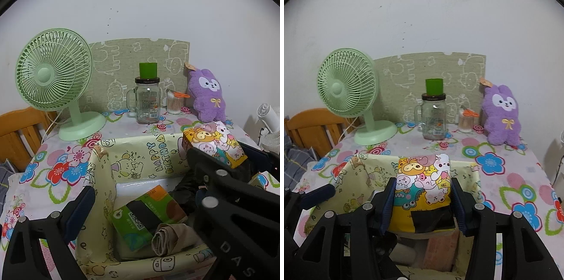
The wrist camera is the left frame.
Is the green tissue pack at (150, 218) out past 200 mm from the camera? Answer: no
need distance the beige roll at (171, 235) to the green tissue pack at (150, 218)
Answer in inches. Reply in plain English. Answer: The Euclidean distance from the beige roll at (171, 235) to the green tissue pack at (150, 218) measures 1.4 in.
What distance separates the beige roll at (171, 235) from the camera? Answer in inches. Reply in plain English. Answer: From the lens, the beige roll at (171, 235) is about 3.6 in away.
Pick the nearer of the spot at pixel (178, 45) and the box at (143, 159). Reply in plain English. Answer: For the spot at pixel (178, 45) versus the box at (143, 159), closer to the camera is the box at (143, 159).
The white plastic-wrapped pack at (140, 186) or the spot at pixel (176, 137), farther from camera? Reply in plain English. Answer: Of the white plastic-wrapped pack at (140, 186) and the spot at pixel (176, 137), the one with the larger depth is the white plastic-wrapped pack at (140, 186).
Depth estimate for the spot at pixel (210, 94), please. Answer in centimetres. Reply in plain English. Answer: In this image, the depth of the spot at pixel (210, 94) is roughly 39.3 cm.
